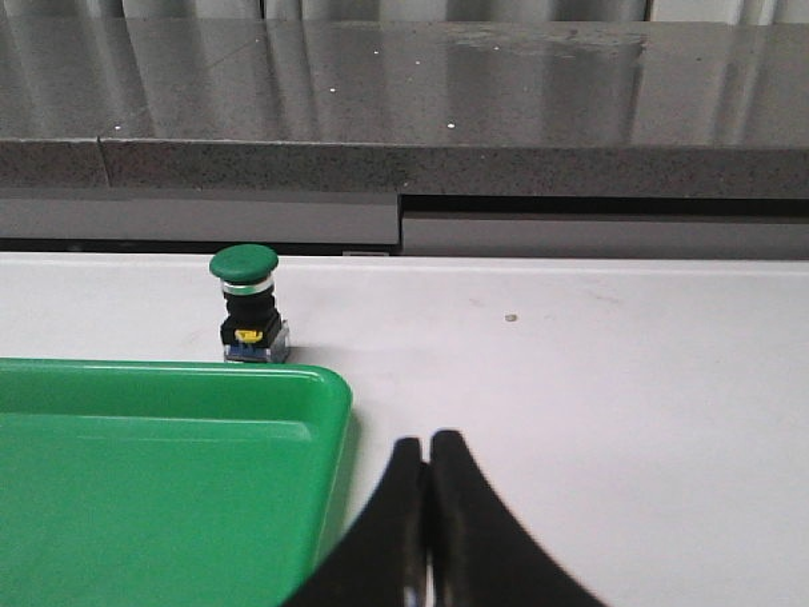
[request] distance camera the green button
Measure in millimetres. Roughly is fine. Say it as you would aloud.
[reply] Three hundred seventy-one millimetres.
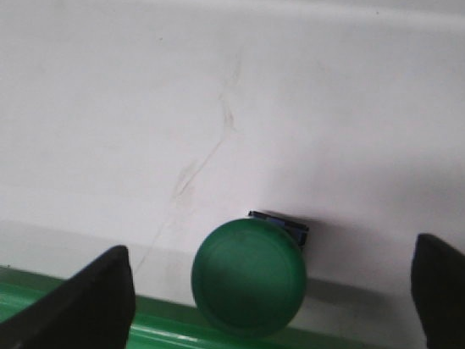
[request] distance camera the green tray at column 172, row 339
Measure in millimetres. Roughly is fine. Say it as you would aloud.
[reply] One hundred eighty-five millimetres.
